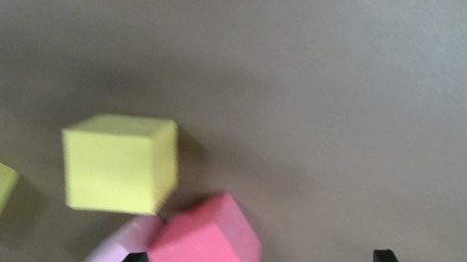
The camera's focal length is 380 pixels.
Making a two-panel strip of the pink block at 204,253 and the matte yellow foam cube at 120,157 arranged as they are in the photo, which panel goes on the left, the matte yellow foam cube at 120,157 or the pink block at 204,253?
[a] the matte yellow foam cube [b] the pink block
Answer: [a]
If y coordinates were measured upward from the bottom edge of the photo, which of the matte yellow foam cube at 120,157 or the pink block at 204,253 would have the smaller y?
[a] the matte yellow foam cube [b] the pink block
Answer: [b]
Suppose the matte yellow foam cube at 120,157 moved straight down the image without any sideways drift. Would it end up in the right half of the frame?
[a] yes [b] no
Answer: [b]
